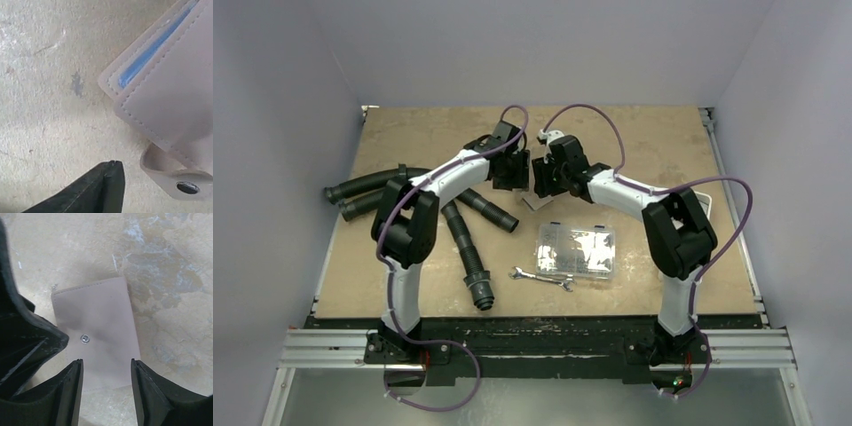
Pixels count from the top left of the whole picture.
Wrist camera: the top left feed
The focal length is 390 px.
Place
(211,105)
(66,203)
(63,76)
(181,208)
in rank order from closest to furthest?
(66,203) → (211,105) → (63,76) → (181,208)

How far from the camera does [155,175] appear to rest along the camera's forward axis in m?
0.180

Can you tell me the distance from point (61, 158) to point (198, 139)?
0.226ft

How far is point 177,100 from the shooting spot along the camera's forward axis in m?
0.160

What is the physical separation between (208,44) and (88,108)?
6.5 cm

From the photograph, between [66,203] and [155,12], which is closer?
[66,203]

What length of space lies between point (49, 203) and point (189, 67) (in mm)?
82

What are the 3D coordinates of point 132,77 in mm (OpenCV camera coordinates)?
(11, -12, 166)

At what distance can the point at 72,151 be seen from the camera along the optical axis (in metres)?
0.196

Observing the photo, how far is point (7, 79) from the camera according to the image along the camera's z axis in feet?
0.604

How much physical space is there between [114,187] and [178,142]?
4.4 cm

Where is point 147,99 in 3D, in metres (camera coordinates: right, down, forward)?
(0.017, -0.003, 0.159)

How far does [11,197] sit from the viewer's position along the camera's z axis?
0.665 feet

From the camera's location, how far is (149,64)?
15.7 centimetres

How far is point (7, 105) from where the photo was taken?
0.617ft

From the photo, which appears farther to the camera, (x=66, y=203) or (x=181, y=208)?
(x=181, y=208)

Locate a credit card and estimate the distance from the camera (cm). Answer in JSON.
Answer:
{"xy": [141, 62], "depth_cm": 16.7}

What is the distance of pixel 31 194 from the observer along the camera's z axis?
20.3 centimetres
